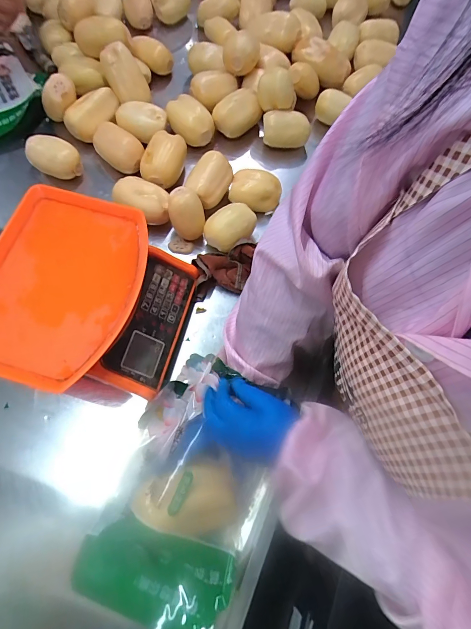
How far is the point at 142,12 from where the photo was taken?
777 millimetres

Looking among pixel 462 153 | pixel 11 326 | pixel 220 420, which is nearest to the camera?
pixel 462 153

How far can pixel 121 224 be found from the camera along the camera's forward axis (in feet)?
1.643

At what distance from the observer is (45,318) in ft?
1.478

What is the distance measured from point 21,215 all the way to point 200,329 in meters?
0.326

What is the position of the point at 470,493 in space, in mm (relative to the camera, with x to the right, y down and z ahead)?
(141, 108, 200)

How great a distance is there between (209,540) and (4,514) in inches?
51.05

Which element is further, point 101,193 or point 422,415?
point 101,193

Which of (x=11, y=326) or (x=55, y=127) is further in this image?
(x=55, y=127)

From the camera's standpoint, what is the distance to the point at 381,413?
26.6 centimetres

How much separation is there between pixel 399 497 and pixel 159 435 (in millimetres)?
338

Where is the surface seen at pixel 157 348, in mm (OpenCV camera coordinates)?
(-123, 55, 512)

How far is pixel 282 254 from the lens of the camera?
0.387 meters

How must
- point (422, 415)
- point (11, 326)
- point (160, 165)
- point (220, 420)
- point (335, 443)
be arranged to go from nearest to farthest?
point (422, 415) → point (335, 443) → point (220, 420) → point (11, 326) → point (160, 165)

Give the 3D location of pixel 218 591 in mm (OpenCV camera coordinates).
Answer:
(-22, 347, 404)

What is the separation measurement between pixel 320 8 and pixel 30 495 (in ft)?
6.255

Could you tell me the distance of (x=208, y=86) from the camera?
0.695 metres

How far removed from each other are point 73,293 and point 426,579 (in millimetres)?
503

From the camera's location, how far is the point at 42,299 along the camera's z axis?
459mm

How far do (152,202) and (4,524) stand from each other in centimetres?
142.2

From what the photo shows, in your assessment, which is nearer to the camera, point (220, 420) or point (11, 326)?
point (220, 420)

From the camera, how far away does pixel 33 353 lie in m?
0.425

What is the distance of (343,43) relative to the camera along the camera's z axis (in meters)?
0.759
